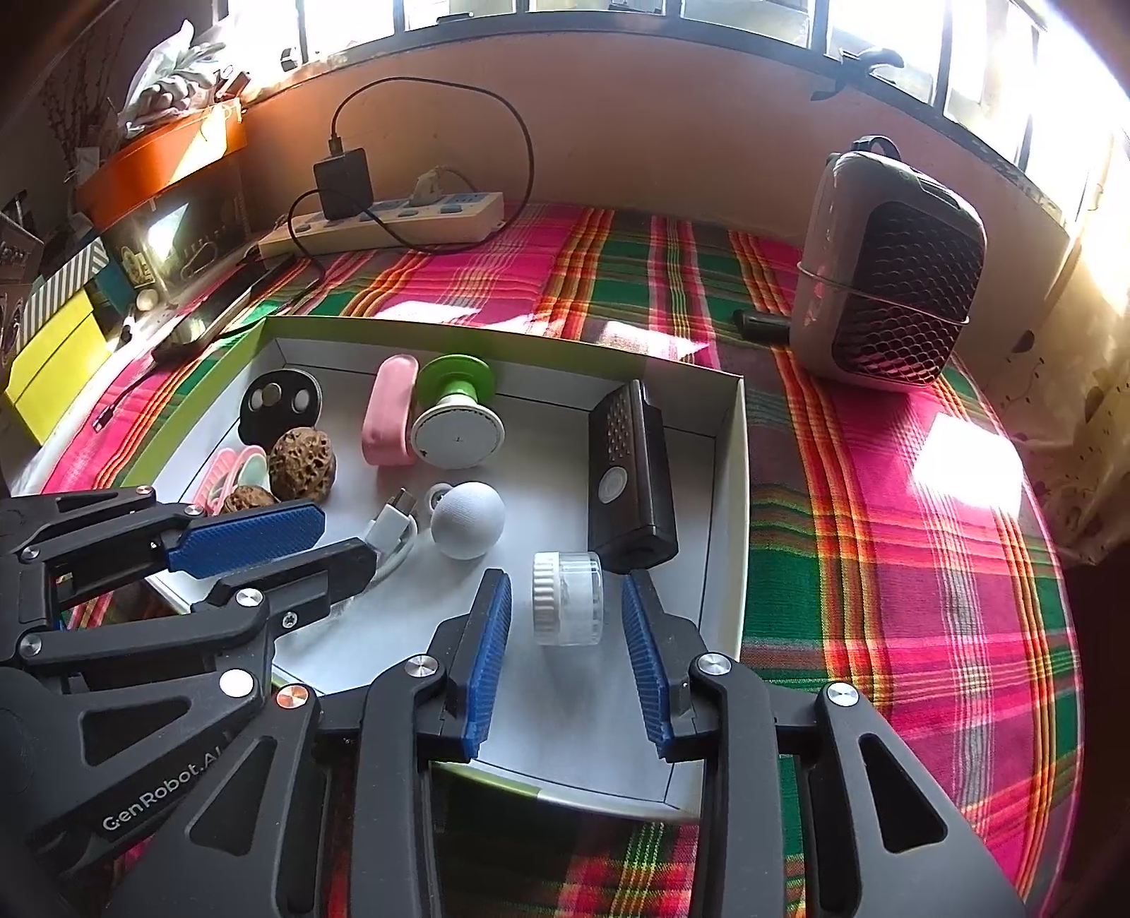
From the viewpoint of this photo, the grey speaker is 6 inches away.
From the viewpoint of this photo, the black remote is 5 inches away.
The photo places the white ribbed lid at a depth of 4 inches.
